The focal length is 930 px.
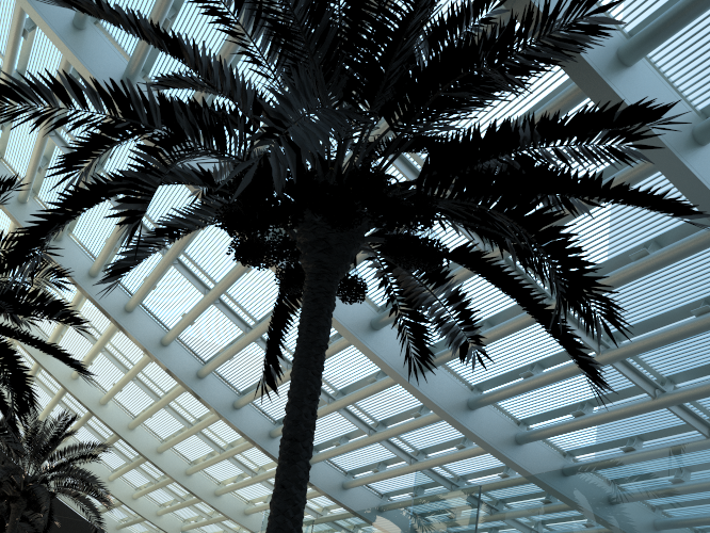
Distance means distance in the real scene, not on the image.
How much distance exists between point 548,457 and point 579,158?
770 centimetres

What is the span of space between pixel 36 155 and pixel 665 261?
434 inches

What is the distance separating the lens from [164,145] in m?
5.54

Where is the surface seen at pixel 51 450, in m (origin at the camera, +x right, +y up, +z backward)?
(-8.20, -4.95, -24.47)

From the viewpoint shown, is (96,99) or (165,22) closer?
(96,99)

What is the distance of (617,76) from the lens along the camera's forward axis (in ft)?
26.7

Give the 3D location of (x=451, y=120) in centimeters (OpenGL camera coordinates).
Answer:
(68, 102, -683)

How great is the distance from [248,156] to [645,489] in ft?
11.2

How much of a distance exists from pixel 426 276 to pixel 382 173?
57.9 inches

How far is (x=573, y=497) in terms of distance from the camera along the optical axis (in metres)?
5.37

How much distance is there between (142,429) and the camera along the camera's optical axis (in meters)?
23.6

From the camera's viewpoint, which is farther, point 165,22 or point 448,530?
point 165,22

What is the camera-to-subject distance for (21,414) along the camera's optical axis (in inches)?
417

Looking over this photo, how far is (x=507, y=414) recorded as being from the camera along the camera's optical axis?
14130mm

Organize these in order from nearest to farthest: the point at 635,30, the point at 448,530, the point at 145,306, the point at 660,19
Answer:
the point at 448,530 → the point at 660,19 → the point at 635,30 → the point at 145,306

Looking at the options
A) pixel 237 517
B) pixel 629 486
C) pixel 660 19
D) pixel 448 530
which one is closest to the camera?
pixel 629 486

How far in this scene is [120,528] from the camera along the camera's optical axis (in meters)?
33.6

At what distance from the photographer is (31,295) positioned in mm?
11961

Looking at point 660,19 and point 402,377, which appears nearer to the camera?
point 660,19

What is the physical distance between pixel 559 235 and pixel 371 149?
2.42 m

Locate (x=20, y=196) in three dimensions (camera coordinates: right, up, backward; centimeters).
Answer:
(-635, 131, -1778)

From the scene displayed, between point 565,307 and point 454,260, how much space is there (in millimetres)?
1940

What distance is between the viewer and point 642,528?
4785 mm
